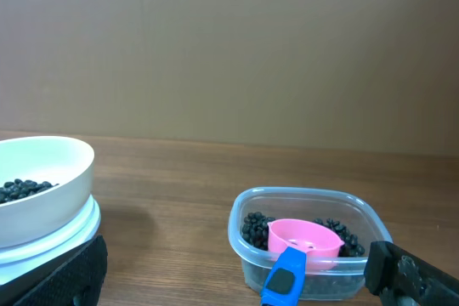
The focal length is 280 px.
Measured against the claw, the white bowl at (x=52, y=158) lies left.
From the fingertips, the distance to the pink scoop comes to two hundred forty-one millimetres.
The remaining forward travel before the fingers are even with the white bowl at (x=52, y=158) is two hundred sixty-four millimetres.
